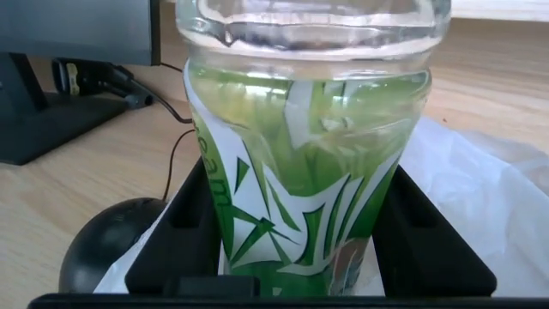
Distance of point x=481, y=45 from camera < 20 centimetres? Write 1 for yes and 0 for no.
0
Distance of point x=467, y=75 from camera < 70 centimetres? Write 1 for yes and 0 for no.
1
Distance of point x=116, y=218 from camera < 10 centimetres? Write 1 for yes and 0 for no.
0
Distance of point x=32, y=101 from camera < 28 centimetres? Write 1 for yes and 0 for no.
0
